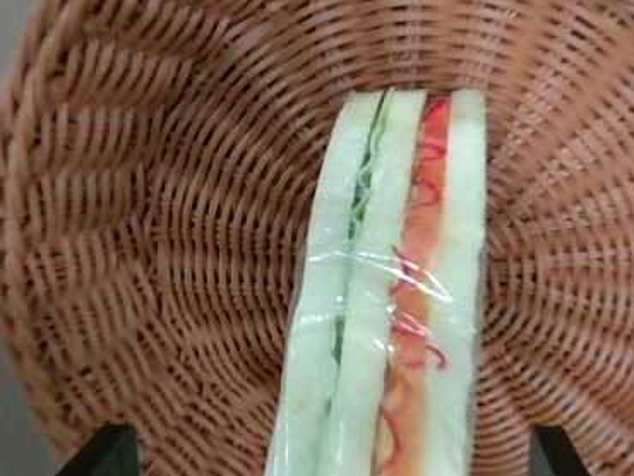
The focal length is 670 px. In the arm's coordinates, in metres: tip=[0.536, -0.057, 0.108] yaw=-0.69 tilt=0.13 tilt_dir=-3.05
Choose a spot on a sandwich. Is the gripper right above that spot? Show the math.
Sandwich: at (384, 368)
Where the gripper would land: (339, 435)
Offset right in the image ≈ 0.010 m
Offset up in the image ≈ 0.013 m
Image right, in the arm's axes = (cos(yaw), sin(yaw)) = (cos(-0.69), sin(-0.69)) = (0.771, -0.637)
Image up, in the arm's axes = (-sin(yaw), cos(yaw)) = (0.637, 0.771)
Move = offset right · image right + offset up · image up = 0.010 · (0.771, -0.637) + 0.013 · (0.637, 0.771) = (0.016, 0.004) m
New position = tip + move = (0.536, -0.057) + (0.016, 0.004) = (0.552, -0.053) m
Distance to move = √(0.016² + 0.004²) = 0.016 m
Lined up (within 0.02 m)? 0.016 < 0.02, so yes
